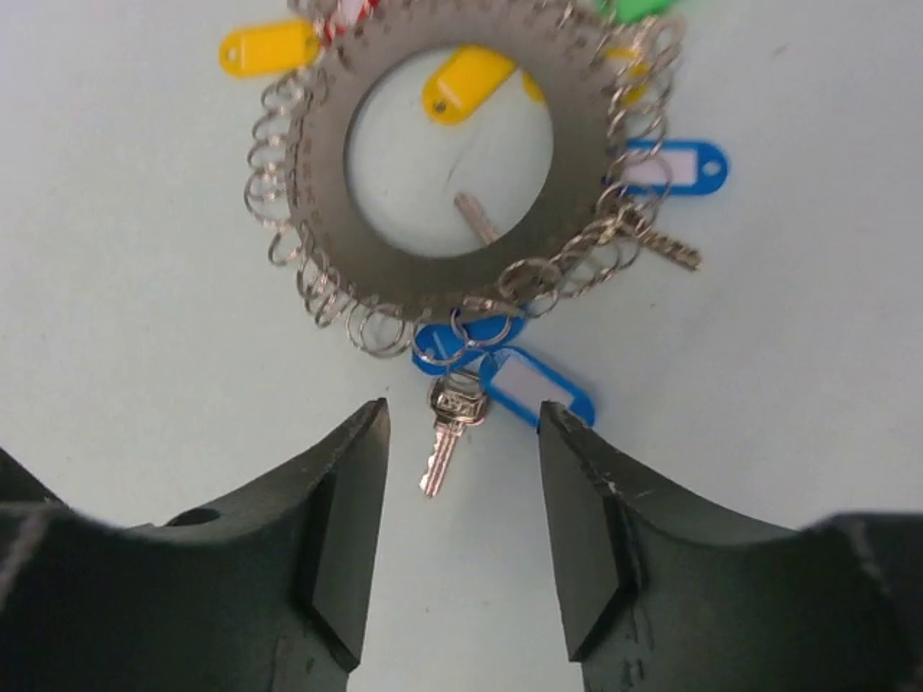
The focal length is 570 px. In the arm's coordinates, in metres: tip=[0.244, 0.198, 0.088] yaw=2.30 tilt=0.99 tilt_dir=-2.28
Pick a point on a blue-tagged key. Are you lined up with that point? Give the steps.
Blue-tagged key: at (517, 381)
Where the gripper would land, going straight down: (504, 410)
Error right in the image ≈ 0.005 m
Error up in the image ≈ 0.010 m
Image right, in the arm's axes = (cos(yaw), sin(yaw)) = (cos(2.30), sin(2.30)) = (-0.666, 0.746)
Image up, in the arm's axes = (-sin(yaw), cos(yaw)) = (-0.746, -0.666)
Move = error right × image right + error up × image up = 0.005 × (-0.666, 0.746) + 0.010 × (-0.746, -0.666) = (-0.011, -0.003) m
New position = tip + move = (0.244, 0.198) + (-0.011, -0.003) = (0.233, 0.195) m
Distance to move = √((-0.011)² + (-0.003)²) = 0.011 m
Lined up (within 0.02 m)? 0.011 < 0.02, so yes
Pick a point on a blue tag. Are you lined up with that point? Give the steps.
Blue tag: at (700, 166)
Where the gripper would land, going straight down: (504, 410)
Error right in the image ≈ 0.077 m
Error up in the image ≈ 0.091 m
Image right, in the arm's axes = (cos(yaw), sin(yaw)) = (cos(2.30), sin(2.30)) = (-0.666, 0.746)
Image up, in the arm's axes = (-sin(yaw), cos(yaw)) = (-0.746, -0.666)
Move = error right × image right + error up × image up = 0.077 × (-0.666, 0.746) + 0.091 × (-0.746, -0.666) = (-0.119, -0.003) m
New position = tip + move = (0.244, 0.198) + (-0.119, -0.003) = (0.125, 0.195) m
Distance to move = √((-0.119)² + (-0.003)²) = 0.119 m
Lined up (within 0.02 m)? 0.119 ≥ 0.02, so no
